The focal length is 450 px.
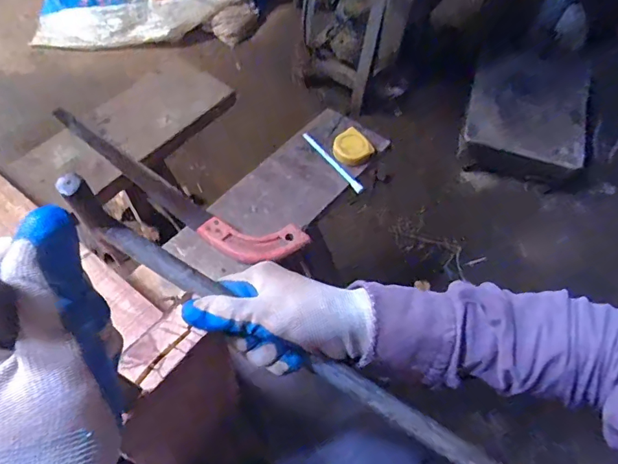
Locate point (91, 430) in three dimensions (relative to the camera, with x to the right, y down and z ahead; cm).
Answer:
(-8.3, 7.6, 16.2)

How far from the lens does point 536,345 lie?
1.175 ft

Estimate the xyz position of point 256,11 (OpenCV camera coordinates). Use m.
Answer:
(-0.197, -0.794, 1.661)

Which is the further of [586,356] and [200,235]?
[200,235]

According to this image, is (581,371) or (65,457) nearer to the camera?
(65,457)

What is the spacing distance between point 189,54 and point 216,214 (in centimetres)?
112.7

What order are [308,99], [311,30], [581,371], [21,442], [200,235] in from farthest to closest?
[308,99] → [311,30] → [200,235] → [581,371] → [21,442]

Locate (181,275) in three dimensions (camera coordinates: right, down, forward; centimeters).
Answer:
(-11.2, 3.9, 38.1)

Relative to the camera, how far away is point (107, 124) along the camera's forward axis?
2.436 feet

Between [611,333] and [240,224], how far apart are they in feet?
1.479

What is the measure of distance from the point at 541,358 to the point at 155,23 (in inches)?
63.57

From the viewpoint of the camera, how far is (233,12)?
165.8 centimetres

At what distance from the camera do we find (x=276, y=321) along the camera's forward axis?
1.095 feet

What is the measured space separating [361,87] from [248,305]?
45.15 inches

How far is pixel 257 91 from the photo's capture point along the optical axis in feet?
5.187

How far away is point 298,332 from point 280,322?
0.017m

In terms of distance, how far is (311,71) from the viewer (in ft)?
4.842

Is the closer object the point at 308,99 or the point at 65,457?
the point at 65,457

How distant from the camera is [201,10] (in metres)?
1.569

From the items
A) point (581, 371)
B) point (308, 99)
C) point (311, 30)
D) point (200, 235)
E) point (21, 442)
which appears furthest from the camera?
point (308, 99)

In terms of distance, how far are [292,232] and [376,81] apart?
0.845 m

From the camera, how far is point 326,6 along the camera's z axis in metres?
1.311

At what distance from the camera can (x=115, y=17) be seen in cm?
157.5
